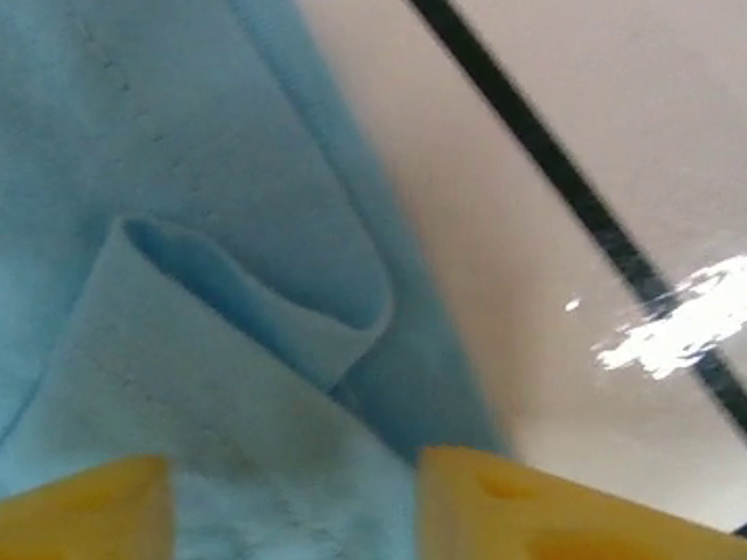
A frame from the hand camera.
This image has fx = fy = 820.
How far away along the pointing direction is the blue cloth at [1, 196] from the gripper fingertips (cm)?
Answer: 2.3
What lateral offset do the fingertips have to make up to be aligned with the blue cloth at [1, 196] (cm)?
Answer: 3.6 to the left
In the wrist camera, up or down from the end effector centerline, how far is the blue cloth at [1, 196] (cm)?
Answer: 2.7 up
